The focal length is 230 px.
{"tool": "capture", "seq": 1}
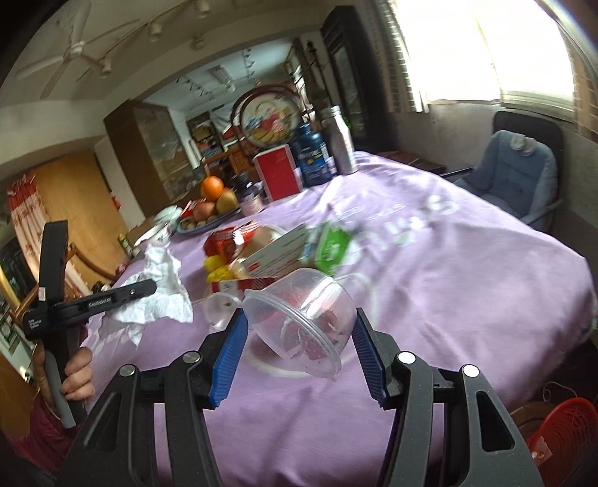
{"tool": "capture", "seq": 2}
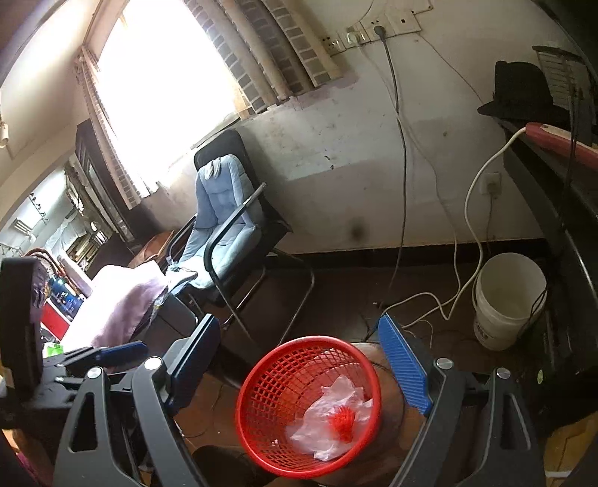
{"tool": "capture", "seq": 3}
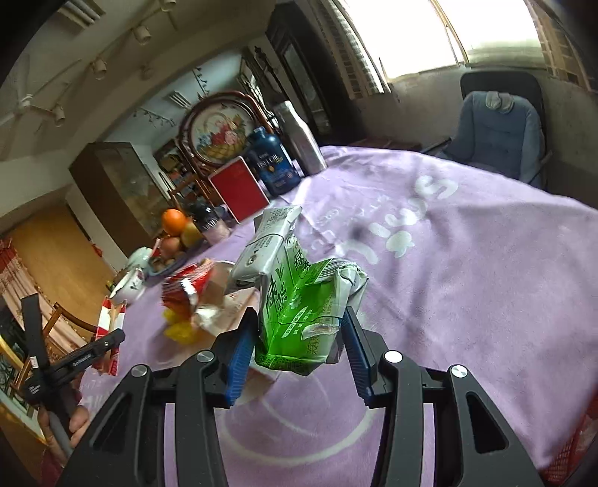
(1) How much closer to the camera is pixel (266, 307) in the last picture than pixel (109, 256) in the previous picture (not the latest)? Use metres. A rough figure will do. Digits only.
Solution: 1.5
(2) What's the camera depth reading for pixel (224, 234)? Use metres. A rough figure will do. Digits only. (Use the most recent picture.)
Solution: 0.5
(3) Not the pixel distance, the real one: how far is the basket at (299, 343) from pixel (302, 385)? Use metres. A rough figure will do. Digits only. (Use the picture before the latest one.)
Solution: 0.1
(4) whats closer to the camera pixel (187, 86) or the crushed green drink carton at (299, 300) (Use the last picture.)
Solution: crushed green drink carton at (299, 300)
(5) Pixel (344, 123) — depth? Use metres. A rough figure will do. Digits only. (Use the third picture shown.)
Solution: 1.6
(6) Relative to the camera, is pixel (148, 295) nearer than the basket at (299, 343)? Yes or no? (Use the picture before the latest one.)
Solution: Yes.
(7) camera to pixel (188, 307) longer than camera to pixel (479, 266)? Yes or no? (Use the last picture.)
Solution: Yes.
